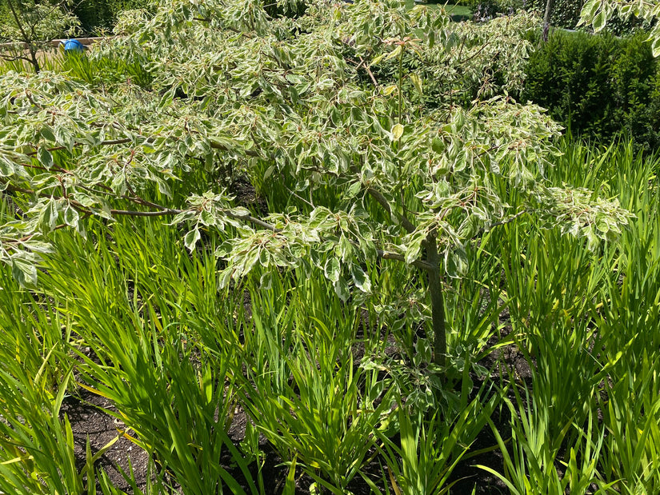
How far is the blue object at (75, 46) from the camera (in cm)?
736.5
